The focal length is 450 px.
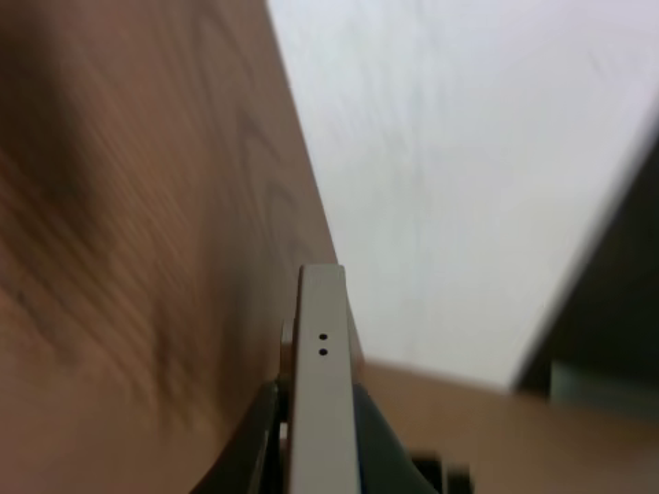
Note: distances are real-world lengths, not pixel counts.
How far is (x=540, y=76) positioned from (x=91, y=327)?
16.24 inches

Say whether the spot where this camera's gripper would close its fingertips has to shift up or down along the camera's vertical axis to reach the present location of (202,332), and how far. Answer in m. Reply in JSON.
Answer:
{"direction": "down", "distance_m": 0.045}

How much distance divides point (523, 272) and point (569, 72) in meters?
0.349

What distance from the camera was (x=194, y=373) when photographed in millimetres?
408

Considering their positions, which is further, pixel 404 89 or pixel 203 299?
pixel 404 89

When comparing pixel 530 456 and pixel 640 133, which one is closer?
pixel 640 133

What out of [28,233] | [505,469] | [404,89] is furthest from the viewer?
[505,469]

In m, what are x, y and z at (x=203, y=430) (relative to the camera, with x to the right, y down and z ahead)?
(-0.126, 0.183, 0.443)

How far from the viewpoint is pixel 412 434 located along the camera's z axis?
106.4 cm

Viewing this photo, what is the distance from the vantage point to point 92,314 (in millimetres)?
280

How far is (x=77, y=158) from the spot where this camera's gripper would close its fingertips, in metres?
0.226

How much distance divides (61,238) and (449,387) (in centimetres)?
103.8

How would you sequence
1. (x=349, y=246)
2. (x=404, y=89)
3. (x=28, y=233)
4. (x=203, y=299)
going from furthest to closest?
(x=349, y=246)
(x=404, y=89)
(x=203, y=299)
(x=28, y=233)

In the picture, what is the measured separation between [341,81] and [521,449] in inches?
36.67

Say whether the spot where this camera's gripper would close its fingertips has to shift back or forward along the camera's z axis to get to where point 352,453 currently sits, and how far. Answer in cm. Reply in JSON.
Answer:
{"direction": "back", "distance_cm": 3.1}

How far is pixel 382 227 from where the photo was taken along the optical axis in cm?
66.9

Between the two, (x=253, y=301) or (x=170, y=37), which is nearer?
(x=170, y=37)

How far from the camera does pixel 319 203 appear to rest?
2.147ft

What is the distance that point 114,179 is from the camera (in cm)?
28.0

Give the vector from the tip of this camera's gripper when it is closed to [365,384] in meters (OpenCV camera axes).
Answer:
(0.095, 0.323, 1.059)

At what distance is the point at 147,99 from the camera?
11.65 inches

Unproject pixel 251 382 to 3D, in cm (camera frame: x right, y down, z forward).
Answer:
(-9.3, 16.3, 53.6)

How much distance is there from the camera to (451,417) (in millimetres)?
1070

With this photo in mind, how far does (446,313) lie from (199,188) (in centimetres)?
61.3

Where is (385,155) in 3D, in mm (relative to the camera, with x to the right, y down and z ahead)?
(66, -109, 535)

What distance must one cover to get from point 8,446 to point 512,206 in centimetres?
53.2

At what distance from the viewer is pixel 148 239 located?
1.047 ft
